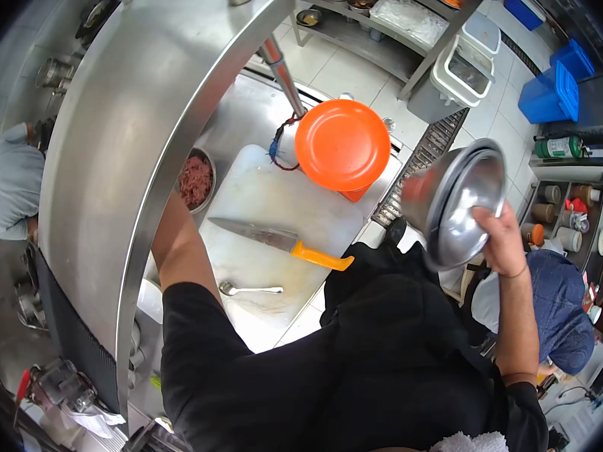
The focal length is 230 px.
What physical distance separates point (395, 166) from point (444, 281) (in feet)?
3.837

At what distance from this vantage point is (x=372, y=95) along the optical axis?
1255 mm

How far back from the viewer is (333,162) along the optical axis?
1.184ft

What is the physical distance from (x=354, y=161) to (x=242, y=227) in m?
0.322

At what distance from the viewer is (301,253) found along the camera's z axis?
0.526 m

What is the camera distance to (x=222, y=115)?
0.553m

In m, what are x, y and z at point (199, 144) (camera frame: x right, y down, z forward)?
(-0.277, -0.222, 0.560)

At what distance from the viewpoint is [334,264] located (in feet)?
1.732

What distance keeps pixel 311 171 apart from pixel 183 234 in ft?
0.792

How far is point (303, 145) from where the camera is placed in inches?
14.73

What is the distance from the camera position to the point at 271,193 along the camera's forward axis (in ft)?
1.750

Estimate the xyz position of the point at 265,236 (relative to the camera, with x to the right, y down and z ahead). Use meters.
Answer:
(-0.087, 0.025, 0.553)

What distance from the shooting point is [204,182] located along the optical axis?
53.4 cm

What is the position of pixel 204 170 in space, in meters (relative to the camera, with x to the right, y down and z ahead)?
(-0.240, -0.138, 0.526)

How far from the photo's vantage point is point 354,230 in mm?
531

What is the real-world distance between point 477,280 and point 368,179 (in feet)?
2.940

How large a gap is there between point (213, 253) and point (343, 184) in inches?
15.56
